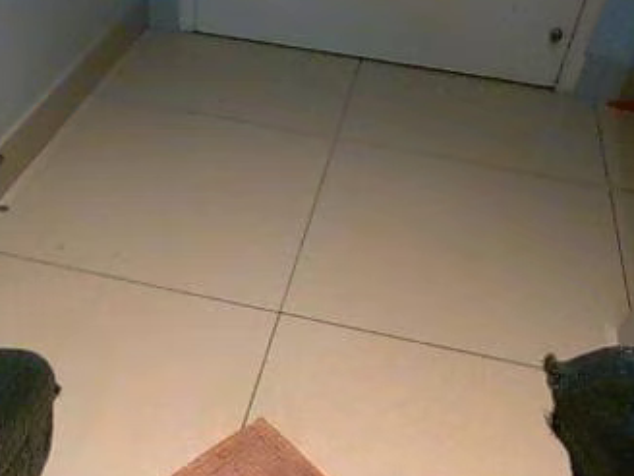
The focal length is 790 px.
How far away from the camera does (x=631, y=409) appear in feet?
0.27

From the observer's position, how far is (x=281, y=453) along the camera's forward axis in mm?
941

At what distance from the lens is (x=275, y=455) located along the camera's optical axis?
93.8 cm

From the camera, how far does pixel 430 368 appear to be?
1.06 metres

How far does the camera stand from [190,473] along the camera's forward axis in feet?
2.98

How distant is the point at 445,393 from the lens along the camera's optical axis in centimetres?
103.1

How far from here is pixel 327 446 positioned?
0.95m

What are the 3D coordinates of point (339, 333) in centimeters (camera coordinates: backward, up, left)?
(-109.3, -13.5, -3.0)

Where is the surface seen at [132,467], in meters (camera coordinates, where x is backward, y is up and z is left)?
(-0.902, -0.273, 0.219)

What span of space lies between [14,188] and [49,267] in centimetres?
21.0

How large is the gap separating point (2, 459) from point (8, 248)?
1171 millimetres

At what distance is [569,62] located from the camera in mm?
1623

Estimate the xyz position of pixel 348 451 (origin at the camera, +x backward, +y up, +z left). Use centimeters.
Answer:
(-95.3, -26.3, -3.9)

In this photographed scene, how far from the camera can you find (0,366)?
0.09 metres

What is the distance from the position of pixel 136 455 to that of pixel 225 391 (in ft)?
0.47
